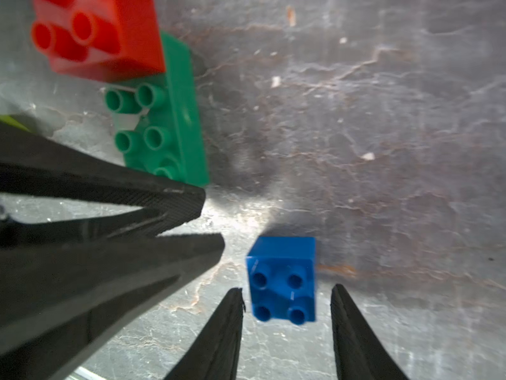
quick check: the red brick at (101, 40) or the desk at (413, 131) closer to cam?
The red brick, by the look of it.
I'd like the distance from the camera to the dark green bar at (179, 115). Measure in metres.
About 0.093m.
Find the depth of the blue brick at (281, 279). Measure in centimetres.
Its depth is about 9.7cm.
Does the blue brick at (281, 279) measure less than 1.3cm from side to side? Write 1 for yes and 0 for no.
0
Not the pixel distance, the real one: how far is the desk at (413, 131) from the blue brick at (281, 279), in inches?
Roughly 3.3in in a straight line.
